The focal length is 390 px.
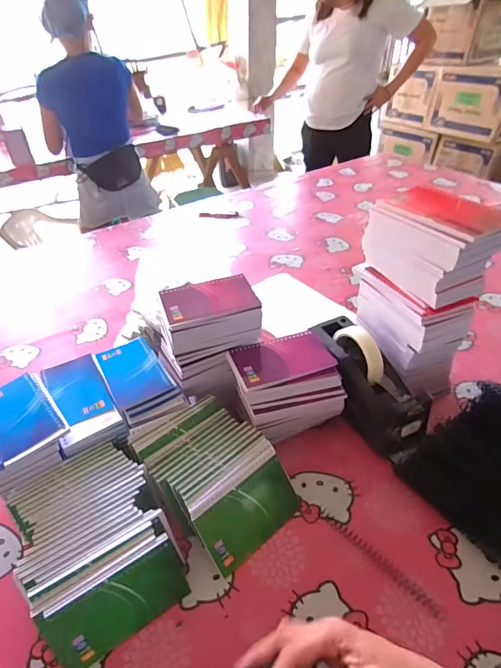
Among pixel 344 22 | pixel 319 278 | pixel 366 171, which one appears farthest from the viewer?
pixel 344 22

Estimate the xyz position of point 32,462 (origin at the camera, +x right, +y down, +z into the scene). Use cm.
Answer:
(-26.2, 15.6, 43.9)

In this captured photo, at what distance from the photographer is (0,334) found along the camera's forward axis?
0.781 meters

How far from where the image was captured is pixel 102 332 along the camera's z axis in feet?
2.545

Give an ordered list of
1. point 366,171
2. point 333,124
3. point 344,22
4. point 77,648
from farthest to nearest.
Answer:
1. point 333,124
2. point 344,22
3. point 366,171
4. point 77,648

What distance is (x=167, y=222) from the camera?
1166mm

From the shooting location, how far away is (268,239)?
42.45 inches

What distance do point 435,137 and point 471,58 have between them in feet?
1.160

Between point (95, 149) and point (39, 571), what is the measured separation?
5.711 ft

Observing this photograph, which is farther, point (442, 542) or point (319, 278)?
point (319, 278)

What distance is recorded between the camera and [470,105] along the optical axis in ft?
6.921

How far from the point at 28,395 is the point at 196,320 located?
251 mm

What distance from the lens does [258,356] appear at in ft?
1.994

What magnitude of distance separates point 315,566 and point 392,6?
2.241 meters

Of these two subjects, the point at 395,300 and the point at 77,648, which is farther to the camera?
the point at 395,300

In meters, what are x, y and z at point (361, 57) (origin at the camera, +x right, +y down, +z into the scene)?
(0.502, -1.291, 1.963)

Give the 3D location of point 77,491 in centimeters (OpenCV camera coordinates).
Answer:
(-20.6, 18.8, 43.9)

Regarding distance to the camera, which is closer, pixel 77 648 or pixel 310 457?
pixel 77 648

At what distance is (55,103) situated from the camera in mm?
1526

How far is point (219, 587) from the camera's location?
43.0cm

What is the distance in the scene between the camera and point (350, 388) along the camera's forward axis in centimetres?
57.6

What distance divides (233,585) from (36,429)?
0.981 feet

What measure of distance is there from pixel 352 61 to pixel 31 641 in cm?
236.8
